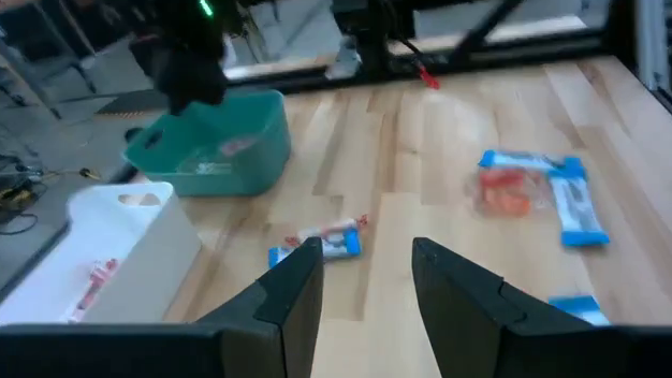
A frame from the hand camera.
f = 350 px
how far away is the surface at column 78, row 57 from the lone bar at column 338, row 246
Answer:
192.2 inches.
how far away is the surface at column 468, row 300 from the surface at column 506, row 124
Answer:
17.1 inches.
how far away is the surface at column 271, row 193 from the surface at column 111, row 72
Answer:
193.3 inches.
